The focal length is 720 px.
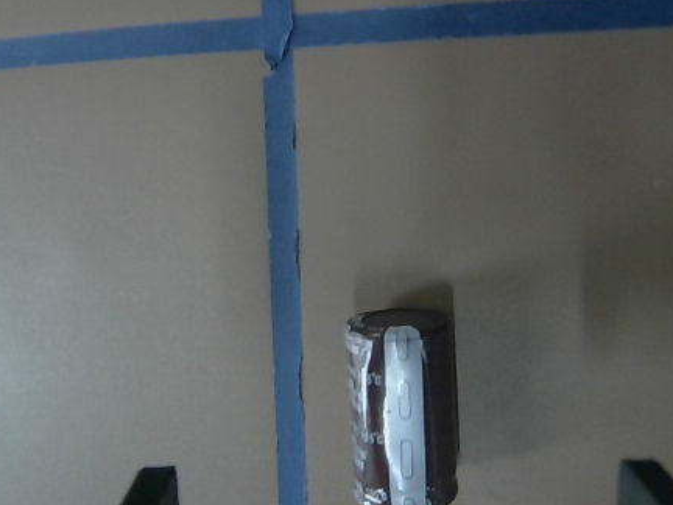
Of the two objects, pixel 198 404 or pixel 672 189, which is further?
pixel 198 404

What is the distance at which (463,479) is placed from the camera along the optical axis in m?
0.223

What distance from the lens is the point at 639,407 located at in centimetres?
20.5

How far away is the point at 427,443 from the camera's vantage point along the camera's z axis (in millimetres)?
196

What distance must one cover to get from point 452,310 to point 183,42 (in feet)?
0.383

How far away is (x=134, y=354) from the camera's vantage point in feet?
0.804

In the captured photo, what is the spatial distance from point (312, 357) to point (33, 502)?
0.124 m

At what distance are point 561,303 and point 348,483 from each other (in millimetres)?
89

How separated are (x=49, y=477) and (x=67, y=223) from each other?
0.094m

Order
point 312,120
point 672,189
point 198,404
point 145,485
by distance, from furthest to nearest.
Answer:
point 198,404 > point 312,120 > point 672,189 > point 145,485

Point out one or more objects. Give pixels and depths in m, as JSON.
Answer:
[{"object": "capacitor", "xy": [405, 415], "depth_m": 0.194}]

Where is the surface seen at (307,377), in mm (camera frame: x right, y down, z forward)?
(-9, 40, 231)

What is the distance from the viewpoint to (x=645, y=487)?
0.134 metres

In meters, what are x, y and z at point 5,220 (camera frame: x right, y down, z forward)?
(-0.115, -0.011, 0.250)

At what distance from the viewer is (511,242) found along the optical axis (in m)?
0.206

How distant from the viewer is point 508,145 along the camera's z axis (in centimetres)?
20.2

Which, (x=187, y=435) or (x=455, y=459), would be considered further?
(x=187, y=435)

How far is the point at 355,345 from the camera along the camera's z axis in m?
0.199
